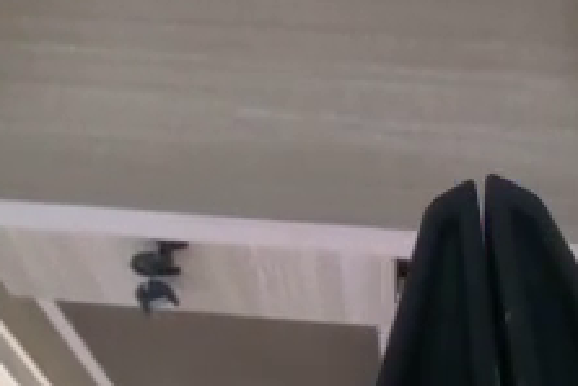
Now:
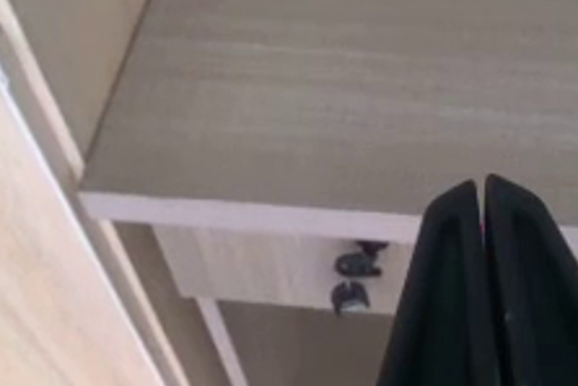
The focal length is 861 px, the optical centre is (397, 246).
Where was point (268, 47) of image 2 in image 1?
[78, 49]
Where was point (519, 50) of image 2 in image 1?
[327, 50]
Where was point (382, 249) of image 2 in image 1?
[179, 249]
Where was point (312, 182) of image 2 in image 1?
[97, 182]
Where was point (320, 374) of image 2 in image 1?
[218, 376]
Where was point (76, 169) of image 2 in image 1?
out of view
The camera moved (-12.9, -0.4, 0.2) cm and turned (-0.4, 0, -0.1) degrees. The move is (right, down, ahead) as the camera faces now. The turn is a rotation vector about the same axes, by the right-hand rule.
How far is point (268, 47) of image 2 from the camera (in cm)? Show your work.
In image 1: (78, 49)
Lens distortion: small
Without the rotation = (78, 49) rotated by (0.4, 0, 0.1) degrees = (78, 42)
Disparity in x = 78 − 268 = -190 px
Pixels from centre = 78 − 397 = -319 px
Depth = (focal length × move right − pixels from centre × move ahead) ÷ disparity = (861 × (-12.9) − (-319) × 0.2) ÷ (-190) = (-11106.9 − (-63.8)) ÷ (-190) = -11043.1 ÷ (-190) = 58.1 cm
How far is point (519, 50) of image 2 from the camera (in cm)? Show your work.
In image 1: (327, 50)
Lens distortion: small
Without the rotation = (327, 50) rotated by (0.4, 0, 0.1) degrees = (327, 44)
Disparity in x = 327 − 519 = -192 px
Pixels from centre = 327 − 397 = -70 px
Depth = (focal length × move right − pixels from centre × move ahead) ÷ disparity = (861 × (-12.9) − (-70) × 0.2) ÷ (-192) = (-11106.9 − (-14)) ÷ (-192) = -11092.9 ÷ (-192) = 57.8 cm
